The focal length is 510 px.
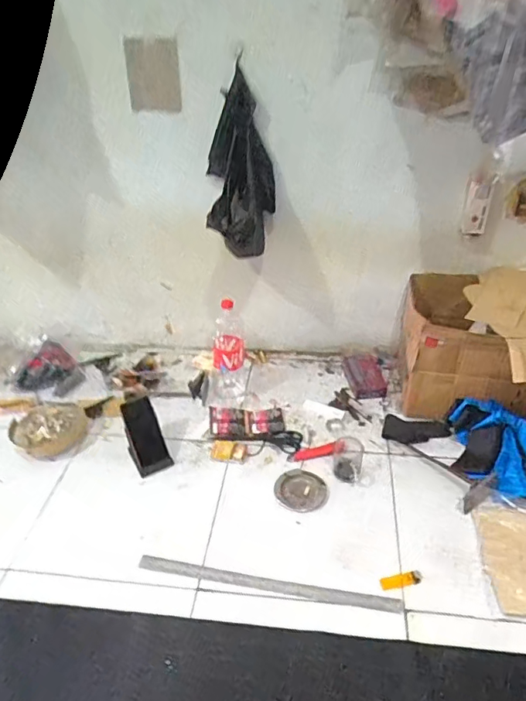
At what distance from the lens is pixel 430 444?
1.30 metres

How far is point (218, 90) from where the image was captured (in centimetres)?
118.3

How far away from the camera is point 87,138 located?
4.164 ft

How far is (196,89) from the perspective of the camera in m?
1.18

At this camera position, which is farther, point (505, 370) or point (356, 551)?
point (505, 370)

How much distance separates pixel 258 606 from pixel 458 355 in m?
0.72

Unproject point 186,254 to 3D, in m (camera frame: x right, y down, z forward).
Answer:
(-0.214, -0.271, 1.441)

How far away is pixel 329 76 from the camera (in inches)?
46.61

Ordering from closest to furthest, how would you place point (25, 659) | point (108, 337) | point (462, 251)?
point (25, 659) < point (462, 251) < point (108, 337)

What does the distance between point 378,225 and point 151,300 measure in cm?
71.6

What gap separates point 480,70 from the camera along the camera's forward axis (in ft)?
2.92

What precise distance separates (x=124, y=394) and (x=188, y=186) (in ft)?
2.02

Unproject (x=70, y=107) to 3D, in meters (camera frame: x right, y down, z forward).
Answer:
(-0.460, -0.580, 1.223)

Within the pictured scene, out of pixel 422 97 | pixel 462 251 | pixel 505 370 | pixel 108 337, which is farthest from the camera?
pixel 108 337

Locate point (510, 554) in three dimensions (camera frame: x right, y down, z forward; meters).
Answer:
(0.500, 0.412, 1.037)

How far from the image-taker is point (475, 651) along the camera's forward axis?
0.91 meters

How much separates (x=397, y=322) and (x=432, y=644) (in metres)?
0.90

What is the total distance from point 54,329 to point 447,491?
127.7 centimetres

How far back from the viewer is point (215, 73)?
115.5 centimetres

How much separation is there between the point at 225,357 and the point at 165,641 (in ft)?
2.15

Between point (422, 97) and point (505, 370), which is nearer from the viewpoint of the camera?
point (422, 97)

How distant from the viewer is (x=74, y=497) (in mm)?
1182

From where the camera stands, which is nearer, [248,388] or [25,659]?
[25,659]
